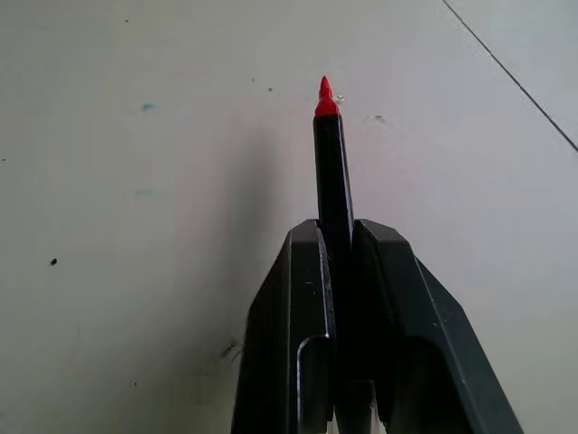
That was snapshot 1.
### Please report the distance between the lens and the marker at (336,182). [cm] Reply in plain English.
In camera coordinates, the marker at (336,182) has a depth of 9.5 centimetres.

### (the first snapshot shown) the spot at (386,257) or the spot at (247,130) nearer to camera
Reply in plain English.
When the spot at (386,257) and the spot at (247,130) are compared by distance to the camera, the closer is the spot at (386,257).

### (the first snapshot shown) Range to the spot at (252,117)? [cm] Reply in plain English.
The spot at (252,117) is at a depth of 16.3 centimetres.

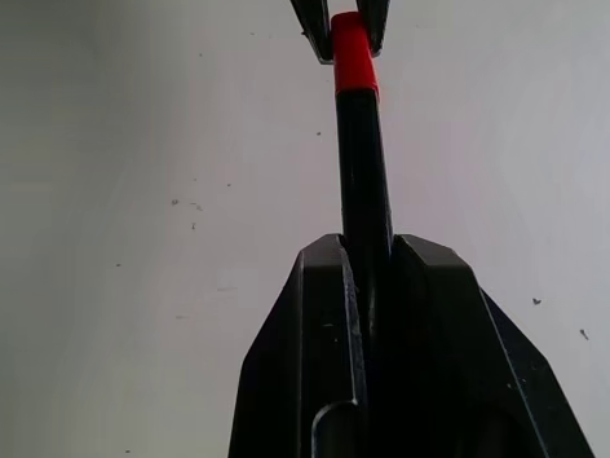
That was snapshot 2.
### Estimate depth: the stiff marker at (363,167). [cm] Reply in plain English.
The camera is separated from the stiff marker at (363,167) by 9.8 centimetres.

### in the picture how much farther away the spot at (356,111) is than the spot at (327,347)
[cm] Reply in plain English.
The camera's distance to the spot at (356,111) is greater than its distance to the spot at (327,347) by 4.2 centimetres.

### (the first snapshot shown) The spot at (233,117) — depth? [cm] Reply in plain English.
From the lens, the spot at (233,117) is about 16.1 centimetres away.

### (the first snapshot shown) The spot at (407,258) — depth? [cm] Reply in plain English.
The spot at (407,258) has a depth from the camera of 6.9 centimetres.

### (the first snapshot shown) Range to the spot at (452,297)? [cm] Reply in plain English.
The distance from the camera to the spot at (452,297) is 6.5 centimetres.

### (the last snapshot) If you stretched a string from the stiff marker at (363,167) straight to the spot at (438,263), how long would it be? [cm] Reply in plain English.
Measured point to point, the stiff marker at (363,167) and the spot at (438,263) are 2.8 centimetres apart.

